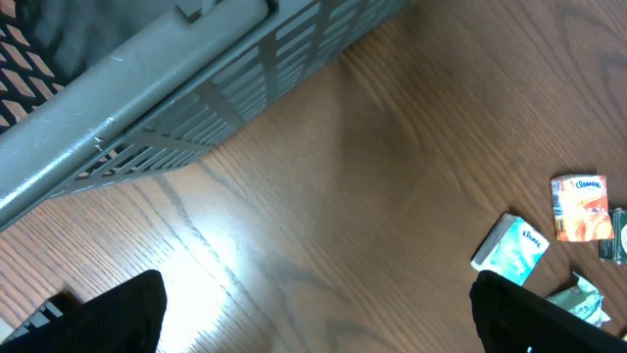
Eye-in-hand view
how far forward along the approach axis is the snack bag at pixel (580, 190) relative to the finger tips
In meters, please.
0.24 m ahead.
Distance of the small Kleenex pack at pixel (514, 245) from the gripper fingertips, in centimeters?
Distance is 34 cm.
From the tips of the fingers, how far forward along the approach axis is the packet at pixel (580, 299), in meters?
Something like 0.19 m.
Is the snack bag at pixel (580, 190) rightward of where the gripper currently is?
yep
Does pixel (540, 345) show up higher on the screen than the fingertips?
Nope.
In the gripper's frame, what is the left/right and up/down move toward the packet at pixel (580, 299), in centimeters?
Move 30 cm right and 21 cm down.
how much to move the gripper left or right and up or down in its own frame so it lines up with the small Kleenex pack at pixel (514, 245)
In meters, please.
Go 0.22 m right and 0.15 m down.
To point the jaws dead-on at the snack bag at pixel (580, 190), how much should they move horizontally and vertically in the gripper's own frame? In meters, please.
Move 0.30 m right and 0.10 m down.
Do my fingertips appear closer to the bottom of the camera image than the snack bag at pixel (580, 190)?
Yep.
